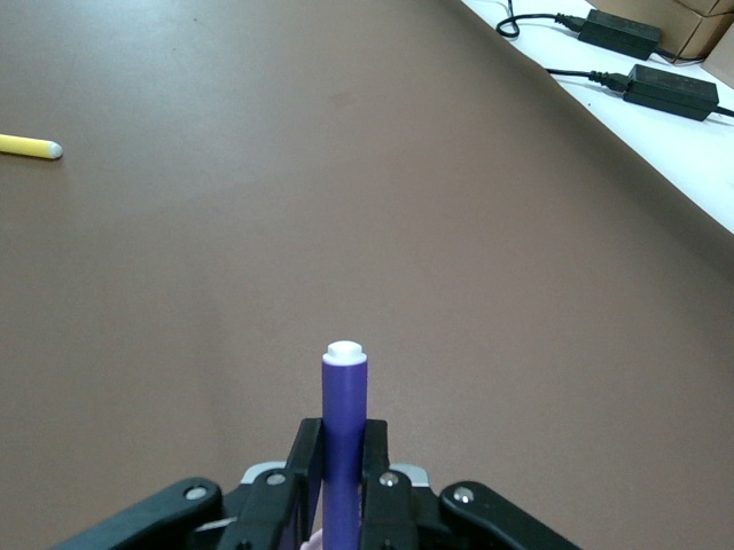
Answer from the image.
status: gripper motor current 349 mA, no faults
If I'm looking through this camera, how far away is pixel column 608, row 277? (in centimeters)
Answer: Depth: 39.9 cm.
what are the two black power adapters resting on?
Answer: They're resting on a white surface next to the brown sheet.
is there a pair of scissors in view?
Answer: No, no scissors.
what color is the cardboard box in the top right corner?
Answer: The box is brown.
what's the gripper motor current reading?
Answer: The gripper motor current is 349 mA.
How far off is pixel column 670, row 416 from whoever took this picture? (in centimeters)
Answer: About 33.0 cm.
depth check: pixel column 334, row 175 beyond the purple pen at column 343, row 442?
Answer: yes
